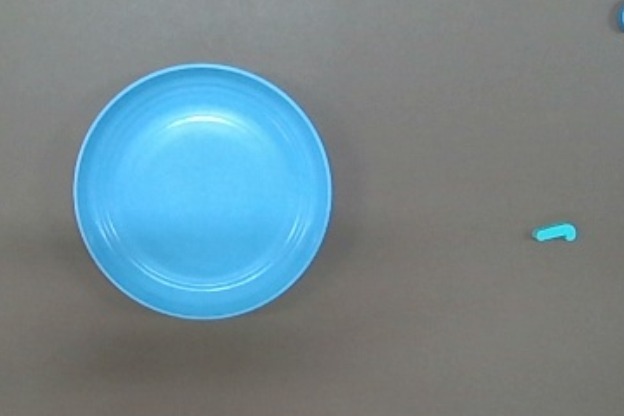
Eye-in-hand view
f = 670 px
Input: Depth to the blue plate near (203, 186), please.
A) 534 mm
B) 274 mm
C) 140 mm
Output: A
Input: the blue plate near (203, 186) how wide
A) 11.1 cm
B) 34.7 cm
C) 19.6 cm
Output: C
